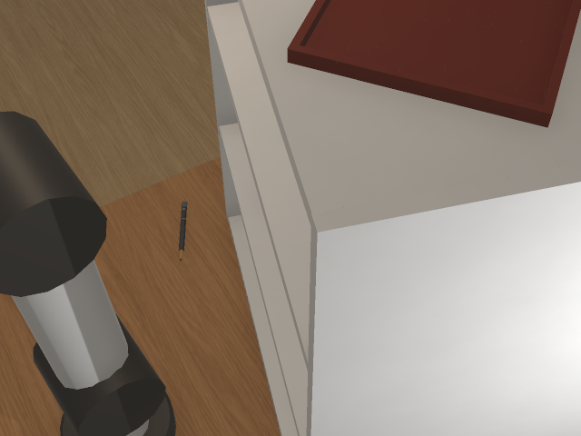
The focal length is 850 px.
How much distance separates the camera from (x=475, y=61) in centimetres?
60.3

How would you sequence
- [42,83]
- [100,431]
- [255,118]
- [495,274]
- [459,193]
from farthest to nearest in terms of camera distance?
[42,83]
[100,431]
[255,118]
[495,274]
[459,193]

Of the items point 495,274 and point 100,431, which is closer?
point 495,274

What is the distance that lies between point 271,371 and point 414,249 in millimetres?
576

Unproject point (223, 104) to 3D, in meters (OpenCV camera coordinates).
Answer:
(-0.085, -0.144, 1.072)

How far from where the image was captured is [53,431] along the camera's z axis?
1.05 meters

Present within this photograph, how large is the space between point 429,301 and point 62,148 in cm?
176.7

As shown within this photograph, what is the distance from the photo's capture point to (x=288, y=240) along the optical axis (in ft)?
2.44

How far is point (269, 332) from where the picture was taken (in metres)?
1.12

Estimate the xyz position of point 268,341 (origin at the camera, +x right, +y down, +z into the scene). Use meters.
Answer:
(-0.029, 0.163, 1.115)

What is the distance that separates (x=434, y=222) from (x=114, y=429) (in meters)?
0.53

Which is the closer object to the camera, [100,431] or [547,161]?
[547,161]

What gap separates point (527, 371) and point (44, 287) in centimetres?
41.8

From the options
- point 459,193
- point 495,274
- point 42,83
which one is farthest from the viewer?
point 42,83

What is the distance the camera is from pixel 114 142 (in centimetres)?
222.5

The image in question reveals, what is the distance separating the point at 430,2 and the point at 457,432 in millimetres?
408

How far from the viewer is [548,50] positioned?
61.0 cm

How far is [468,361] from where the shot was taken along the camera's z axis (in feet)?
2.28

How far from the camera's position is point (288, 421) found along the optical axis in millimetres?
1044

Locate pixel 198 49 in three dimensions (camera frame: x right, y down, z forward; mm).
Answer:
(-268, -489, 2456)

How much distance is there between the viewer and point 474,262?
0.58 metres

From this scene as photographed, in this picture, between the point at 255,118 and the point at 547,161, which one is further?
the point at 255,118

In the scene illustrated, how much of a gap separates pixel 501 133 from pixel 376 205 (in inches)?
4.23
